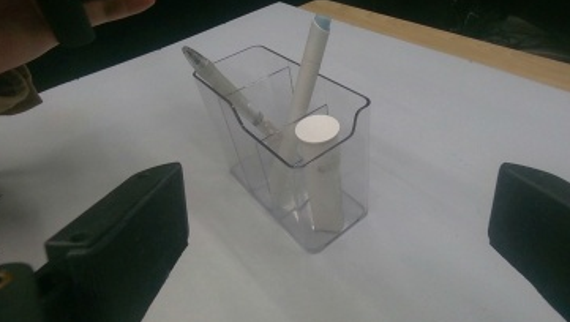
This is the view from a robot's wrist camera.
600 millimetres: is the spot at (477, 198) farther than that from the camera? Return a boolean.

False

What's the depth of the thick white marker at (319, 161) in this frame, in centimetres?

19.4 centimetres

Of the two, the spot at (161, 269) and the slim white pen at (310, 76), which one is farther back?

The slim white pen at (310, 76)

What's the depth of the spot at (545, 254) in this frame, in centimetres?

7.1 centimetres

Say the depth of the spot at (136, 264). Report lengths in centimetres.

6.5 centimetres

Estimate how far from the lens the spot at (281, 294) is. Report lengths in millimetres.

228 millimetres

